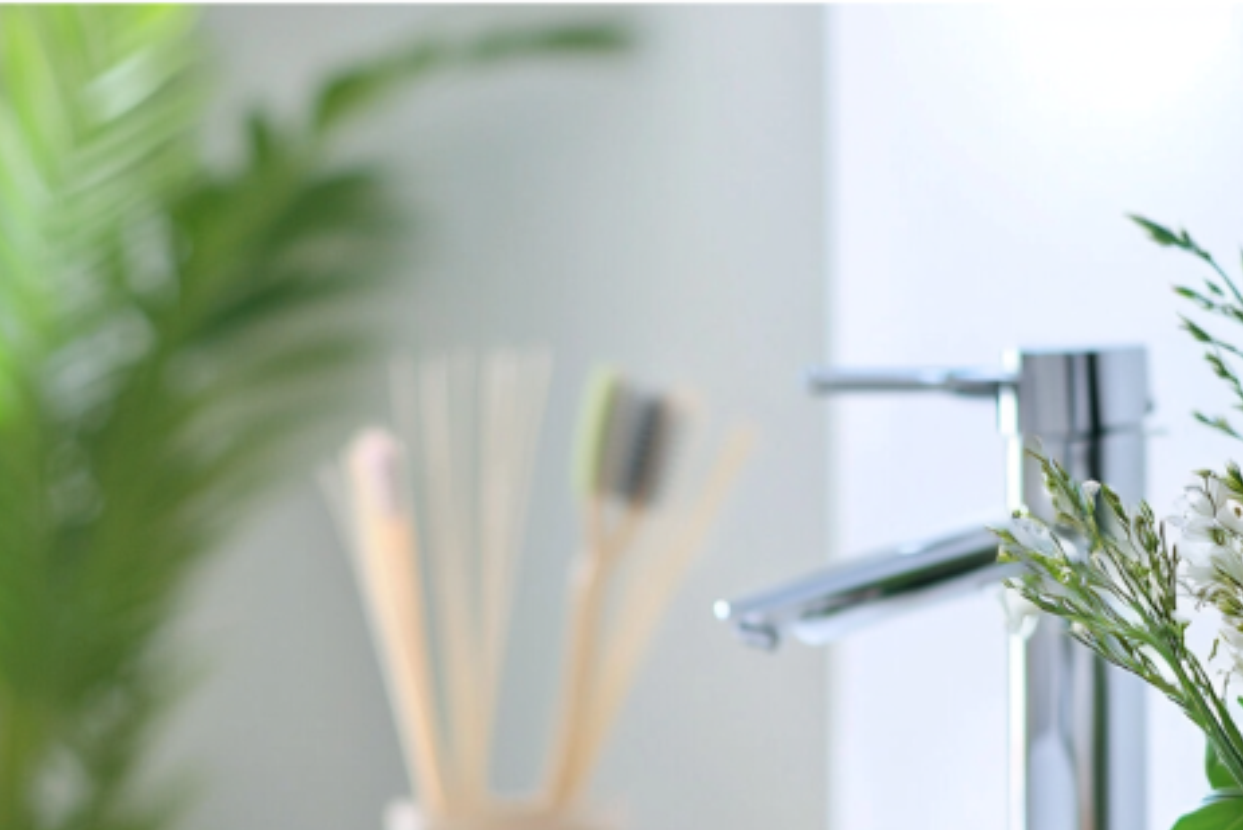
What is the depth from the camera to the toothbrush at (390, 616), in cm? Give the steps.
Edges: (363, 428), (423, 813)
Actual size across the line of sight ~ 18.3 cm
Size in the image = sqrt((423 - 363)**2 + (813 - 428)**2) = 390 px
Focal length ~ 5670 px
Distance from the camera = focal length * actual size / size in the image = 5670 * 18.3 / 390 = 266.1 cm
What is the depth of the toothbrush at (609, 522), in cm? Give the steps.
Edges: (669, 392), (551, 810)
Actual size across the line of sight ~ 18.1 cm
Size in the image = sqrt((669 - 551)**2 + (810 - 392)**2) = 434 px
Distance from the camera = focal length * actual size / size in the image = 5670 * 18.1 / 434 = 236.5 cm
